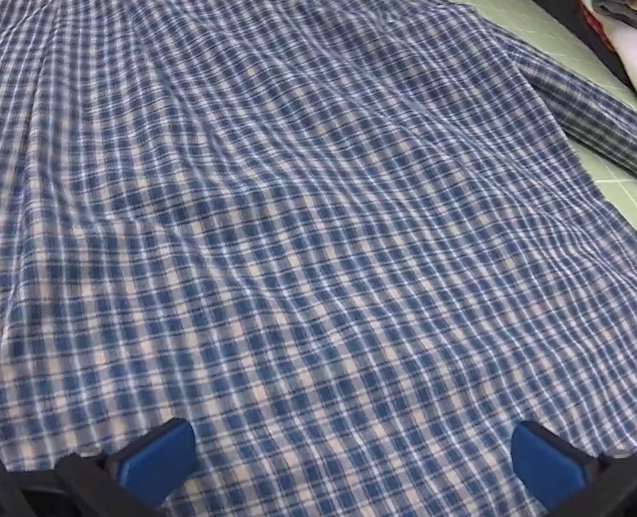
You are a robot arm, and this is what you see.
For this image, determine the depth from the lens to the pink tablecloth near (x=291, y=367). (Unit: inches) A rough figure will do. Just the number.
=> Not visible.
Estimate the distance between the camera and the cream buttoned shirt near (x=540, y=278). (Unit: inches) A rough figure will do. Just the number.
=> Not in this picture.
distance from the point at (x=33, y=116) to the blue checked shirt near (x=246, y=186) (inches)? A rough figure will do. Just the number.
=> 5
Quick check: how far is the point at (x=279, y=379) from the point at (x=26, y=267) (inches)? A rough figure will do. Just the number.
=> 4
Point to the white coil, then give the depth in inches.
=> White coil not found.
